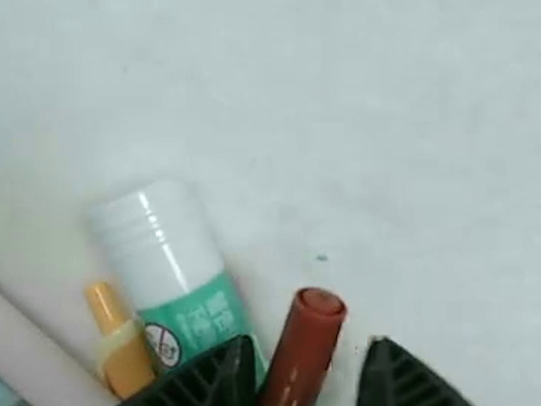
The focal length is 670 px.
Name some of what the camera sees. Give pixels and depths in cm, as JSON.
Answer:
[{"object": "green-and-white glue stick", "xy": [168, 289], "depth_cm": 13.0}, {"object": "red-brown marker", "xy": [296, 348], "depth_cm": 12.0}]

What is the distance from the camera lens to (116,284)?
0.472 ft

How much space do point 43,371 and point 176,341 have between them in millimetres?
27

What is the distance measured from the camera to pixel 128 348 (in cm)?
14.1

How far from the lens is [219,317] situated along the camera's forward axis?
13.2cm

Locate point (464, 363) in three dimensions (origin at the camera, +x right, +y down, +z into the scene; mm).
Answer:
(42, 35, 141)

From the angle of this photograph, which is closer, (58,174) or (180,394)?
(180,394)

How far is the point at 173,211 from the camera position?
0.131 metres

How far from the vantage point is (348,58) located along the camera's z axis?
0.129 m

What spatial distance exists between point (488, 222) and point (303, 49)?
0.050 meters

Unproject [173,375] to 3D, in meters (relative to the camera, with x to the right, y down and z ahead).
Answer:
(-0.016, 0.029, 0.111)

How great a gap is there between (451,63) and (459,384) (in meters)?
0.068

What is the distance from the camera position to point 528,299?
0.447 ft

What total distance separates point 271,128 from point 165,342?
48 millimetres

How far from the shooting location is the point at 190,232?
0.133 meters

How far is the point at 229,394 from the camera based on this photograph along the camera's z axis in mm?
116
